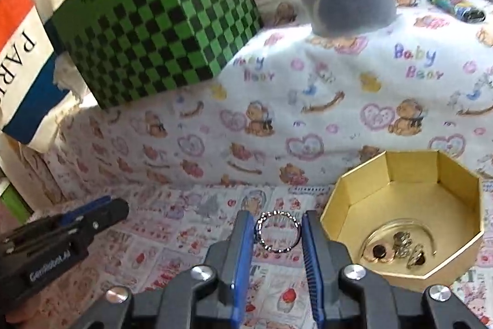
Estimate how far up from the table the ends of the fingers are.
10.2 centimetres
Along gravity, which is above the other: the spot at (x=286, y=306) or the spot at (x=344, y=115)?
the spot at (x=344, y=115)
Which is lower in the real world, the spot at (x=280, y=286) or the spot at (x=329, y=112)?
the spot at (x=280, y=286)
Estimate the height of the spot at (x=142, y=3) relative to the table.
22.1 centimetres
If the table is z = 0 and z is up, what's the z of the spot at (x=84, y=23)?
23.5 centimetres
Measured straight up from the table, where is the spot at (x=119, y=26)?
21.3 centimetres
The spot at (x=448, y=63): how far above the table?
12.3 centimetres
